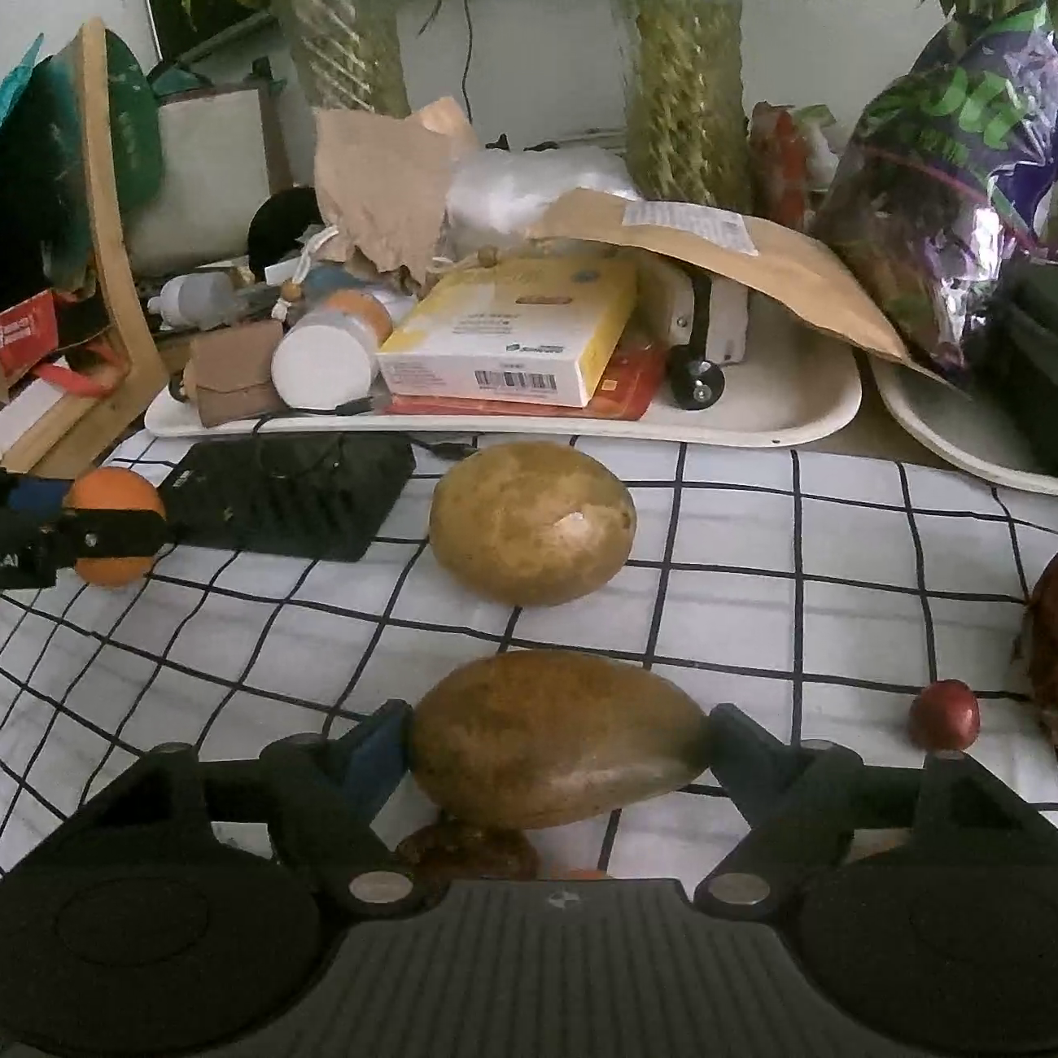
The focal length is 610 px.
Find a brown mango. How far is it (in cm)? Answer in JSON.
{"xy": [558, 749], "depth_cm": 11.6}
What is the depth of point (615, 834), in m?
0.150
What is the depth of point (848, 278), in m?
0.247
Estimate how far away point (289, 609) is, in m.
0.218
